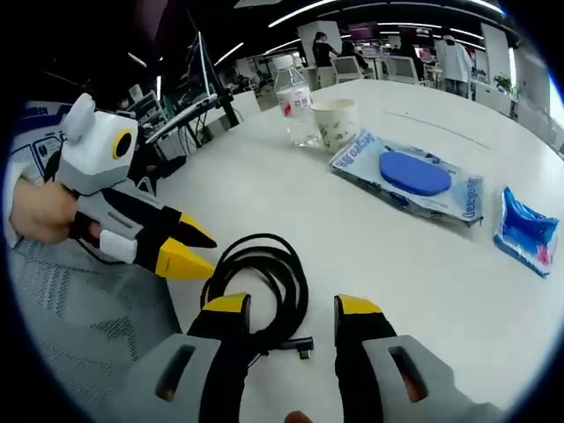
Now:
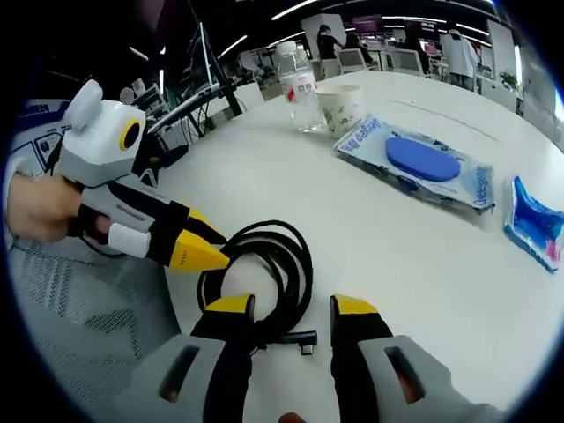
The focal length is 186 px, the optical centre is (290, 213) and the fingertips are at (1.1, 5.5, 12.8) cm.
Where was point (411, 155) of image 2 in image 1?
[403, 170]
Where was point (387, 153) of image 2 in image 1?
[380, 169]
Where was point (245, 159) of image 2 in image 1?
[242, 173]
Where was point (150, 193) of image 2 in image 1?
[144, 199]
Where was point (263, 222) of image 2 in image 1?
[256, 234]
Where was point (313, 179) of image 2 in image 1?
[308, 195]
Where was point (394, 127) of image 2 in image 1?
[387, 141]
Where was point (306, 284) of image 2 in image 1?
[303, 296]
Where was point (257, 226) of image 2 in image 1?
[251, 239]
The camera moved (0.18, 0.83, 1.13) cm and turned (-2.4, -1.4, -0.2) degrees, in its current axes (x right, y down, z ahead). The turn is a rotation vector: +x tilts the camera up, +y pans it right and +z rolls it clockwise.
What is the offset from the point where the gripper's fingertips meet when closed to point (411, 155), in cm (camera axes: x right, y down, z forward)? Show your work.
In image 1: (403, 170)
Lens distortion: too large to triangulate
Depth: about 18.8 cm
Right of the camera: about 15.0 cm
Down from the camera: about -7.3 cm
From the fingertips = (right, down, depth) - fingertips = (15.0, -7.3, 18.8) - (1.1, 5.5, 12.8) = (13.9, -12.8, 6.0) cm
If I closed now, would that point be between the fingertips? no
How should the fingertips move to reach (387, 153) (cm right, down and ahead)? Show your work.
In image 1: (380, 169)
Lens distortion: too large to triangulate
Depth: about 20.5 cm
Right of the camera: about 12.3 cm
Down from the camera: about -7.7 cm
From the fingertips = (right, down, depth) - fingertips = (12.3, -7.7, 20.5) - (1.1, 5.5, 12.8) = (11.2, -13.2, 7.7) cm
If I closed now, would that point be between the fingertips? no
